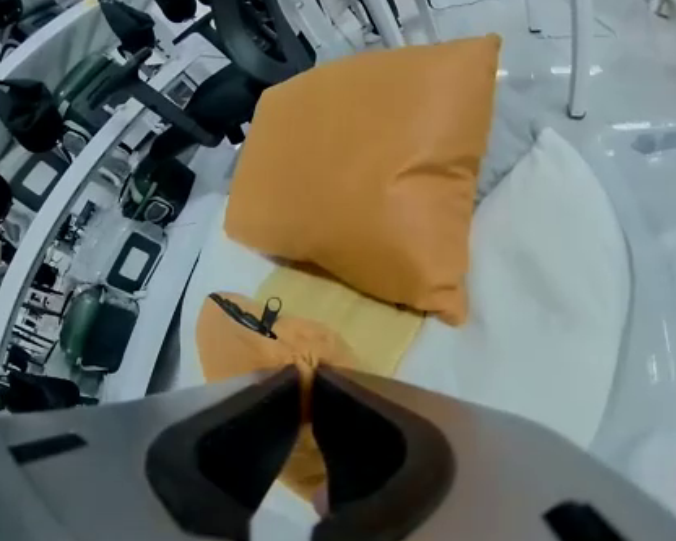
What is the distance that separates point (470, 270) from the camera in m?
0.283

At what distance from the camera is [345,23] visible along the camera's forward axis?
1.538 meters

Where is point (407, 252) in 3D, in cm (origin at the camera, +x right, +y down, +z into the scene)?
(7.7, -1.9, 27.0)

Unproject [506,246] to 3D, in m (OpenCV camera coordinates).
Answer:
(0.201, -0.026, 0.268)

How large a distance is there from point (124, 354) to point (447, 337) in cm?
107.3

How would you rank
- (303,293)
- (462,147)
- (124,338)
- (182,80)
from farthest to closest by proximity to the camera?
(182,80)
(124,338)
(303,293)
(462,147)

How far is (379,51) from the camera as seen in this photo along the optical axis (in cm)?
28.6

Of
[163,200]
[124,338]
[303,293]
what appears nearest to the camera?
[303,293]

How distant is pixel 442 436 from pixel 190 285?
729mm

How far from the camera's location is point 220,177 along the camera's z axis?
0.914 metres

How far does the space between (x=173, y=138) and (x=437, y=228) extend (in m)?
0.797

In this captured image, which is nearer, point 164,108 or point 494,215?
point 494,215

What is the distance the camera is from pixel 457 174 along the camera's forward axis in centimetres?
26.6

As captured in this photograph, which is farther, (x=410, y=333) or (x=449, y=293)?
(x=410, y=333)

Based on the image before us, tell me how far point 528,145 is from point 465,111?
135 millimetres

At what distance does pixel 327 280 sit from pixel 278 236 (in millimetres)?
113

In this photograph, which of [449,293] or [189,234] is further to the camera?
[189,234]

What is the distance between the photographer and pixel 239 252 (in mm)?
587

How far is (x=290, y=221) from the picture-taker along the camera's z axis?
1.194 ft

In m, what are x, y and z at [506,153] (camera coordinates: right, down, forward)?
(0.247, -0.162, 0.301)

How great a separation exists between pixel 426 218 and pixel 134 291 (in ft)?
3.526

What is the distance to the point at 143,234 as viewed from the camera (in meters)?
0.793

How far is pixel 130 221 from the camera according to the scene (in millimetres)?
754
